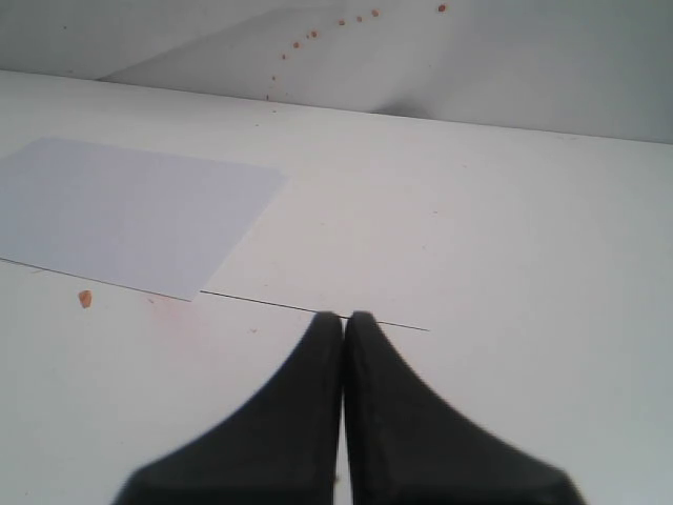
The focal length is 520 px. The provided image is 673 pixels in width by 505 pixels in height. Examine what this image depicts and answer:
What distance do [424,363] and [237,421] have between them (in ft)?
0.933

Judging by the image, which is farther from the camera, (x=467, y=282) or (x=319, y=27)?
(x=319, y=27)

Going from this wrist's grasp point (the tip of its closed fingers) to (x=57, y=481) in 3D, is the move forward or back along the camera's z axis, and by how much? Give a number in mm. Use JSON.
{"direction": "forward", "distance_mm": 149}

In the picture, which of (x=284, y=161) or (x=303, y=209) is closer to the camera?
(x=303, y=209)

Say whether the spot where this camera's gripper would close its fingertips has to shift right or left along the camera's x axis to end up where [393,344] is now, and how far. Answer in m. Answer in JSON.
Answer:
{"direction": "right", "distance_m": 0.038}

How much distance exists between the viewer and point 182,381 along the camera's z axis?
0.323 metres

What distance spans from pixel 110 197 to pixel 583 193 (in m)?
0.465

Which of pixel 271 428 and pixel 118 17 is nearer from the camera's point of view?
pixel 271 428

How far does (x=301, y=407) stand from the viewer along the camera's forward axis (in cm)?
7.5

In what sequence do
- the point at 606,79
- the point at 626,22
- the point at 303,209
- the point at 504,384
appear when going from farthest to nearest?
1. the point at 606,79
2. the point at 626,22
3. the point at 303,209
4. the point at 504,384

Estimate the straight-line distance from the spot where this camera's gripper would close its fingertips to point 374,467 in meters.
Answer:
0.063

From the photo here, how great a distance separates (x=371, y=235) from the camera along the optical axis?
456mm

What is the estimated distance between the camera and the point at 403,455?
6.1 centimetres

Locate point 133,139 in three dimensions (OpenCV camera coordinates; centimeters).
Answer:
(-23.4, -10.5, 60.3)

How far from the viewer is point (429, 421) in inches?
2.80

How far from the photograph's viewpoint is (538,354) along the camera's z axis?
34.9 cm

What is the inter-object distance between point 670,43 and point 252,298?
530 millimetres

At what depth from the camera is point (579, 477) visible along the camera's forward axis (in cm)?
28.0

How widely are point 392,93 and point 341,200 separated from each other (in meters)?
0.236

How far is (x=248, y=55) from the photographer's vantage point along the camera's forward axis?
2.244 feet

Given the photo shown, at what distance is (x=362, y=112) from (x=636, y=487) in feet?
1.735

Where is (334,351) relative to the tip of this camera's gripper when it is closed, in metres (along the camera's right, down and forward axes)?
(-0.002, -0.011, -0.025)

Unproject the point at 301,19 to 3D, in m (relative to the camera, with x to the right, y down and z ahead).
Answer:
(-0.042, -0.260, 0.642)

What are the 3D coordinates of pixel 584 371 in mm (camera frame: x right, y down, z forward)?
(161, 91, 338)

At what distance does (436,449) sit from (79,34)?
809 mm

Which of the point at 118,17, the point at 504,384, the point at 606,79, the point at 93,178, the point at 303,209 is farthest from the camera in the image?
the point at 118,17

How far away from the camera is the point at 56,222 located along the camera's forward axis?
0.460 m
